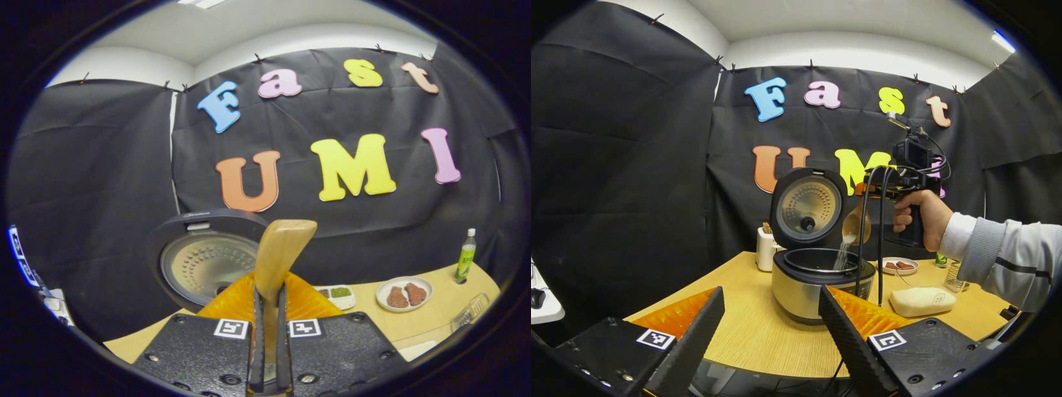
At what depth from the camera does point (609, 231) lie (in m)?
0.526

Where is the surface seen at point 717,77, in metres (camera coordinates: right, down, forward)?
(-0.483, -0.890, 1.019)

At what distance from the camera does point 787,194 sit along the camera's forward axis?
52.7 cm

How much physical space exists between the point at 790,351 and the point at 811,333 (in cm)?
7.3

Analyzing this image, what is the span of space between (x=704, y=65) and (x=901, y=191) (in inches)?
50.42

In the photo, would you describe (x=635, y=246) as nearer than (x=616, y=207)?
No

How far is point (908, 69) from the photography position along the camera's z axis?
113.8 centimetres

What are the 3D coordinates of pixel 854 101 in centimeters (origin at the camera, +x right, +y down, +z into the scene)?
(35.2, -65.0, 105.3)

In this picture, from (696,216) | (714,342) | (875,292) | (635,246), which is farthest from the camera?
(696,216)

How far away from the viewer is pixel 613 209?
1.809 feet

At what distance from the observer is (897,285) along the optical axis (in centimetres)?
56.6

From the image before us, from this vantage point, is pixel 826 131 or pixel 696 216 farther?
pixel 826 131

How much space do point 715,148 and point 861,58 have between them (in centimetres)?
133.6

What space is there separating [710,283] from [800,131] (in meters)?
0.936

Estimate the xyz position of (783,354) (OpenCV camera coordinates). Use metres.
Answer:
(-0.014, 0.301, 0.250)

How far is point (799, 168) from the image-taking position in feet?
1.661

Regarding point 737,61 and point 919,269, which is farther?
point 737,61

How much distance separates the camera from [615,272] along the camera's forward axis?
0.520 meters

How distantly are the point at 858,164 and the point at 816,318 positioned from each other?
0.901 meters

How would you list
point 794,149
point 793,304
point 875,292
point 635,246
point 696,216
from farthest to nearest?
point 794,149
point 696,216
point 635,246
point 875,292
point 793,304

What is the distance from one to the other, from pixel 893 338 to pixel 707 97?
1292 millimetres

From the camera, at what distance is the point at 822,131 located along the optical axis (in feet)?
3.501

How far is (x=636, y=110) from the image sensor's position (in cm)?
58.4
